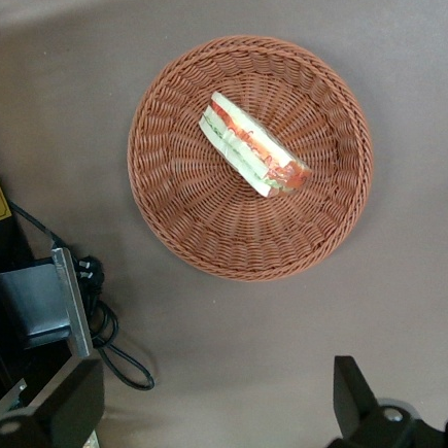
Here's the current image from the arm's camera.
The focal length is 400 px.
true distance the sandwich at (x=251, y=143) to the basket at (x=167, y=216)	16.7 centimetres.
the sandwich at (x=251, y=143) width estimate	5.4 centimetres.
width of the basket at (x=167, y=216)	28.9 centimetres.
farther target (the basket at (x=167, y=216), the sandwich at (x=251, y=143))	The basket.
